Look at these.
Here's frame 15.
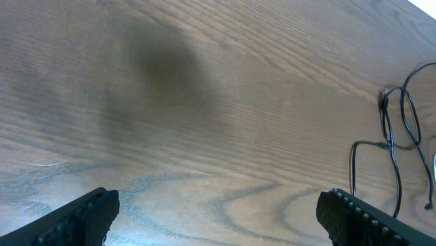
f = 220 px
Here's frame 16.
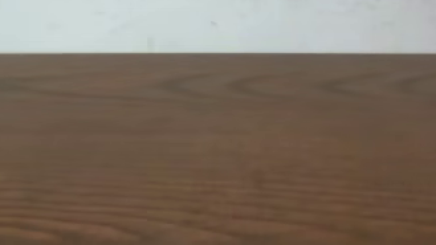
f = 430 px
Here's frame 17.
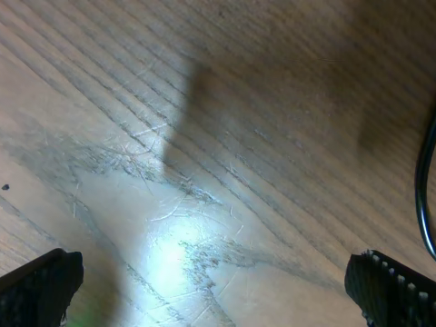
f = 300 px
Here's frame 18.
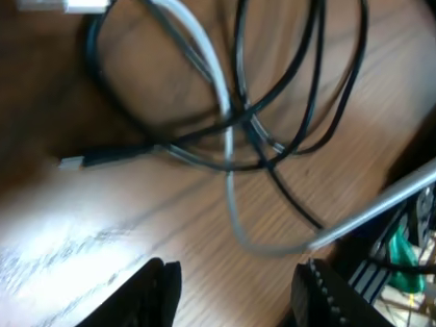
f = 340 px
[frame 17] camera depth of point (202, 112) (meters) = 0.13
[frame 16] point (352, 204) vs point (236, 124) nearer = point (352, 204)
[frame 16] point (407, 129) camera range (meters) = 0.46
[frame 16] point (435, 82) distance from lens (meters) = 0.55
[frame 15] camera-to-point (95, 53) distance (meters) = 0.25
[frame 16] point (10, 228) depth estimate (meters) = 0.32
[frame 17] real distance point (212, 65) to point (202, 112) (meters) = 0.02
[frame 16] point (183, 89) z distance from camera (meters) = 0.52
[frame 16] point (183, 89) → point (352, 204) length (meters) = 0.25
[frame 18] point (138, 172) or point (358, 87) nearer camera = point (138, 172)
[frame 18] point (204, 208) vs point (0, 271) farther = point (204, 208)
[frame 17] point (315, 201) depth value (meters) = 0.14
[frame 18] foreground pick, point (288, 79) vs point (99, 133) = point (99, 133)
